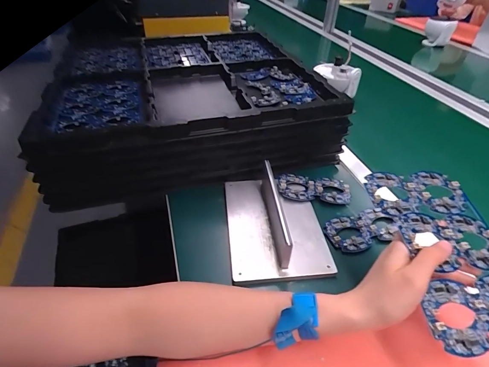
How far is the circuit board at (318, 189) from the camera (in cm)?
52.3
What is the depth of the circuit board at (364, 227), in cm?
46.2
